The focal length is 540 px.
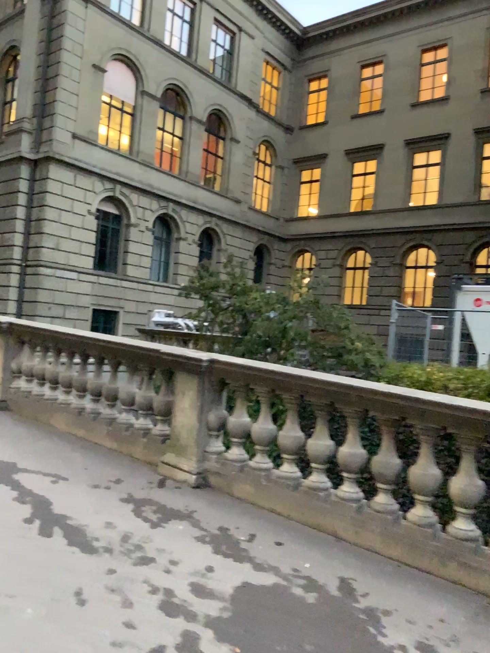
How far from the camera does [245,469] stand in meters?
4.19

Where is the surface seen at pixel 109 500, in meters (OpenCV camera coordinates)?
(-0.96, 1.29, 3.89)

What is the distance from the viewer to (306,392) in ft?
12.8

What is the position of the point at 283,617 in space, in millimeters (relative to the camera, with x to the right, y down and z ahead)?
(192, 1462, 2668)

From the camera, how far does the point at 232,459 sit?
14.0ft

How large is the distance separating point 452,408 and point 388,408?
0.41 m

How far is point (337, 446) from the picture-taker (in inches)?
148

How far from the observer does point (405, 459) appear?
347 cm

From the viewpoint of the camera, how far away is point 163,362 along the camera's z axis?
4809 millimetres

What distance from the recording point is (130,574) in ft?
9.57

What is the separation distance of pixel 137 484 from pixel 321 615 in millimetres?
1949

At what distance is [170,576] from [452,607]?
1.51m

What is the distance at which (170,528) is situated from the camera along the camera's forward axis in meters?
3.54

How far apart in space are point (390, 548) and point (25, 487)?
259 cm

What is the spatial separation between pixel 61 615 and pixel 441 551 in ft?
7.03

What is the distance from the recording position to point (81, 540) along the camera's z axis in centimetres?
324

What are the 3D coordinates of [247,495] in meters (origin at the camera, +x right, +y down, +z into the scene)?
(0.03, 1.33, 4.11)
